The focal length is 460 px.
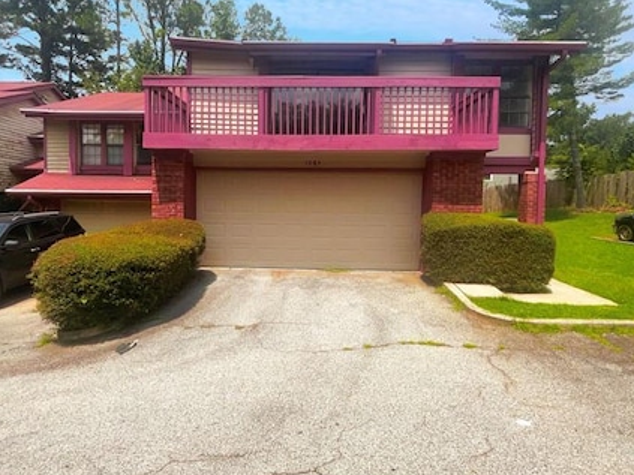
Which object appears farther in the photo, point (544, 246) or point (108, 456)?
point (544, 246)

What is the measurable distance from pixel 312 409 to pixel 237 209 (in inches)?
289

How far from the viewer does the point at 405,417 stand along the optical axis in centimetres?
382

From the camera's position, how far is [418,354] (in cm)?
526

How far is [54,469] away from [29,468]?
7.7 inches

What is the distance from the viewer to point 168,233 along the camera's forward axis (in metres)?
8.37

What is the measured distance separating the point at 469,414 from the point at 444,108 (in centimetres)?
719

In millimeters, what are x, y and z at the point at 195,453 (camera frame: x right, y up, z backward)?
(-870, -1543, -3325)

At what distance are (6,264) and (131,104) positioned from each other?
7876 millimetres

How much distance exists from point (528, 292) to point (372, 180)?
13.9 feet

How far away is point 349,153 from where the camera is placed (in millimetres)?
10147

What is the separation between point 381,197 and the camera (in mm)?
10620

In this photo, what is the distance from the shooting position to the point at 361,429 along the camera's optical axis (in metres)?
3.64

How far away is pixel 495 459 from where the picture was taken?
3218 mm

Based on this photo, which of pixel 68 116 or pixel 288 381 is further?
pixel 68 116

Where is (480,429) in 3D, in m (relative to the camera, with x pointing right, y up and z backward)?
(1.27, -1.48, -3.62)

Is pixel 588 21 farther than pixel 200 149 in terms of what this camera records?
Yes

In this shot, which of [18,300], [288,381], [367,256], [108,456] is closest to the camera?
[108,456]

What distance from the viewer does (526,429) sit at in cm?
362

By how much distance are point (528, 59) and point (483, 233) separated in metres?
7.05

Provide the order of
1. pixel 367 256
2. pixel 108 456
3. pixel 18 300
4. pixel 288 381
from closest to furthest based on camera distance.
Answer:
1. pixel 108 456
2. pixel 288 381
3. pixel 18 300
4. pixel 367 256

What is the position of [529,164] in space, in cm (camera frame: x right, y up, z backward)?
(588, 204, -1269)

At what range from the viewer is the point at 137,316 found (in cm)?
679
